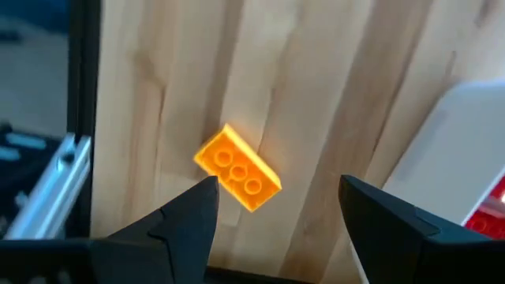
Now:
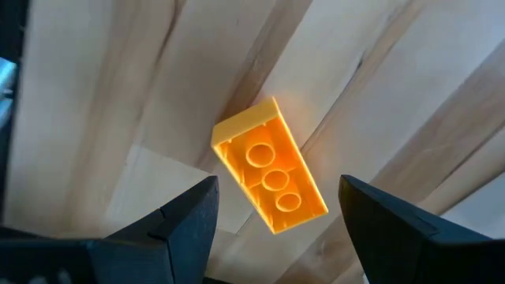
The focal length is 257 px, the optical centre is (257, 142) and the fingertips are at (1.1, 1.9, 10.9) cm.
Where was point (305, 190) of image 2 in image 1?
[260, 175]
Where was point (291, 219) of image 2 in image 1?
[260, 199]
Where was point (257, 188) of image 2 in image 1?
[231, 181]
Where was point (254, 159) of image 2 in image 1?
[220, 160]
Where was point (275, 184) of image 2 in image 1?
[239, 175]
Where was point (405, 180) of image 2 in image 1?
[343, 161]
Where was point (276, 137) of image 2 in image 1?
[230, 143]
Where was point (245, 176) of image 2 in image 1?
[221, 174]
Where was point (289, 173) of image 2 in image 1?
[246, 166]
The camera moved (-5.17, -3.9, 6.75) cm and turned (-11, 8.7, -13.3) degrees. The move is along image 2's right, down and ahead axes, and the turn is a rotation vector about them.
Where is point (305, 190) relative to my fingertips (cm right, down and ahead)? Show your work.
Same point in image 1: (260, 175)
Lens distortion: small
Without the rotation = (260, 175) rotated by (11, -8.7, 13.3) degrees = (219, 121)
Shift in x = 219 - 305 = -86 px
Pixels from centre = 219 - 257 = -38 px
Depth = (focal length * move right - pixels from centre * move ahead) / shift = (257 * (-5.17) - (-38) * 6.75) / (-86) = (-1328.69 - (-256.5)) / (-86) = -1072.19 / (-86) = 12.5 cm
Right of the camera = (x - centre x) * depth / focal length = (305 - 257) * 12.5 / 257 = 2.3 cm
Down from the camera = (y - centre y) * depth / focal length = (190 - 142) * 12.5 / 257 = 2.3 cm
Offset = (right, down, depth) - fingertips = (2.3, 2.3, 12.5) - (1.1, 1.9, 10.9) = (1.2, 0.4, 1.6) cm
Would the fingertips close on that exact spot? maybe
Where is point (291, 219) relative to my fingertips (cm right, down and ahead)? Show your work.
Same point in image 1: (260, 199)
Lens distortion: small
Without the rotation = (260, 199) rotated by (11, -8.7, 13.3) degrees = (214, 144)
Shift in x = 214 - 291 = -77 px
Pixels from centre = 214 - 257 = -43 px
Depth = (focal length * move right - pixels from centre * move ahead) / shift = (257 * (-5.17) - (-43) * 6.75) / (-77) = (-1328.69 - (-290.25)) / (-77) = -1038.44 / (-77) = 13.5 cm
Right of the camera = (x - centre x) * depth / focal length = (291 - 257) * 13.5 / 257 = 1.8 cm
Down from the camera = (y - centre y) * depth / focal length = (219 - 142) * 13.5 / 257 = 4.0 cm
Offset = (right, down, depth) - fingertips = (1.8, 4.0, 13.5) - (1.1, 1.9, 10.9) = (0.7, 2.1, 2.6) cm
Would the fingertips close on that exact spot? no
